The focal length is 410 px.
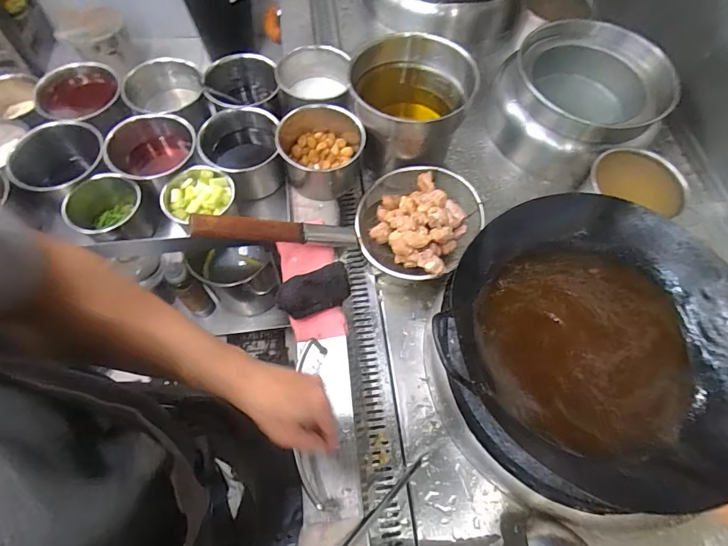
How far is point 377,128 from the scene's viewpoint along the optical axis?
0.722m

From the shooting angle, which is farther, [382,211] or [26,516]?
[382,211]

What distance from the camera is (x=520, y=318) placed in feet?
1.989

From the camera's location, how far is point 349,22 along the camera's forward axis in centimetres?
116.8

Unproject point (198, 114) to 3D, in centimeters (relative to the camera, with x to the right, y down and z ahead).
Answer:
(-31.8, -30.5, 78.0)

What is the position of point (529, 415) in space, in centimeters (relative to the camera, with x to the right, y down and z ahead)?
(21.9, 19.0, 53.9)

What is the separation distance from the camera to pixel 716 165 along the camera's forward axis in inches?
36.34

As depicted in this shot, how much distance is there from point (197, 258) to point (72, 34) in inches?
45.35

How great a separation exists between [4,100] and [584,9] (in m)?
1.278

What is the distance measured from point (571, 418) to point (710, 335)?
0.256 m

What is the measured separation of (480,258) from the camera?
0.606 metres

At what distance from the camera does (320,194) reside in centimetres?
75.5

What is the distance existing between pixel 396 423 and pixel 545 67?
82.3 cm

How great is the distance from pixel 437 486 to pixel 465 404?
0.147 metres

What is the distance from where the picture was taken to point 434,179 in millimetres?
772

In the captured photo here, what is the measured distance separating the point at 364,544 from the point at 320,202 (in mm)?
550

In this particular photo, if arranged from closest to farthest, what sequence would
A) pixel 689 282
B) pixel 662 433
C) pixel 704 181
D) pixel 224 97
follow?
1. pixel 662 433
2. pixel 689 282
3. pixel 224 97
4. pixel 704 181

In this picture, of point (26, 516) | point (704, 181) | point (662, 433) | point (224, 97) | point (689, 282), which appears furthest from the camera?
point (704, 181)

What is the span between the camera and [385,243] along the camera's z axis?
766 millimetres

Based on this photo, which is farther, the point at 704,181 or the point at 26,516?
the point at 704,181

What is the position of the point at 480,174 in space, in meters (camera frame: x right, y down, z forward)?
(0.261, -0.221, 0.906)

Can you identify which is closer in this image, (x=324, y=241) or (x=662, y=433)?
(x=662, y=433)

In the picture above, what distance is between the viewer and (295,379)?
0.426 m
